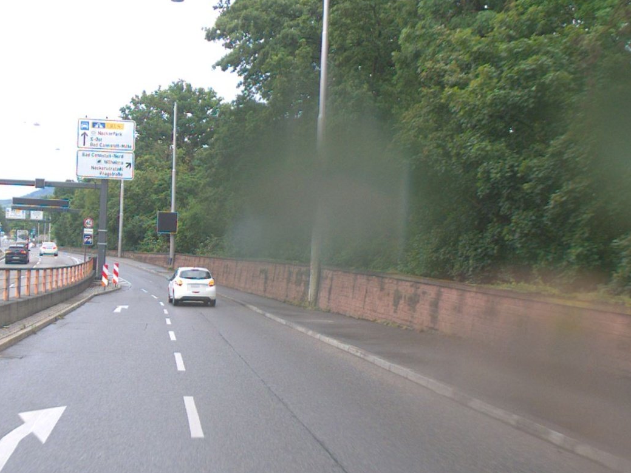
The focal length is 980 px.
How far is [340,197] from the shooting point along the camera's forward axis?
44.6 m

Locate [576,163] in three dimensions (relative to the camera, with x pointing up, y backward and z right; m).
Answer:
(1.27, -18.55, 4.76)

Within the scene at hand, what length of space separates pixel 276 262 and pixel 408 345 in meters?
25.3

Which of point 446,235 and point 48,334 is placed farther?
point 446,235

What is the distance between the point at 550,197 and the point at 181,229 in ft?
197

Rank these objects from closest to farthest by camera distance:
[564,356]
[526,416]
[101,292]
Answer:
[526,416] → [564,356] → [101,292]

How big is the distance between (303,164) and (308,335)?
75.0 feet

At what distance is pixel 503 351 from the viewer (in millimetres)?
18186

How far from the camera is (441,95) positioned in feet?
81.0

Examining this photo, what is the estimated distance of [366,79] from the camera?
44.5 m

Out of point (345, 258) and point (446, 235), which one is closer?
point (446, 235)

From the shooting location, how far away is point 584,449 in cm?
860

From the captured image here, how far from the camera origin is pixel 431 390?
12.9 metres

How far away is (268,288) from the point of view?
148 feet

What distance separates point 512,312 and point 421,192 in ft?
29.6

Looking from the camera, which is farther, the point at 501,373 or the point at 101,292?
the point at 101,292

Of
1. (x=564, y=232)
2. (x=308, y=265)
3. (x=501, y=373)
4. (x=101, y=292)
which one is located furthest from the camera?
(x=101, y=292)

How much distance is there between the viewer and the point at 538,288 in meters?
18.9

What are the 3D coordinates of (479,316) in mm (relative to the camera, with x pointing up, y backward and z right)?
(-1549, -20324, 3320)

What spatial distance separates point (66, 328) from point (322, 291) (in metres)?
13.6

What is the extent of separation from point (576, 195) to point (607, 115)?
4.97 ft

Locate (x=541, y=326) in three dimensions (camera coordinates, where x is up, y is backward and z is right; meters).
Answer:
(-1.48, -17.14, 3.84)

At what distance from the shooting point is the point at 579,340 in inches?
619
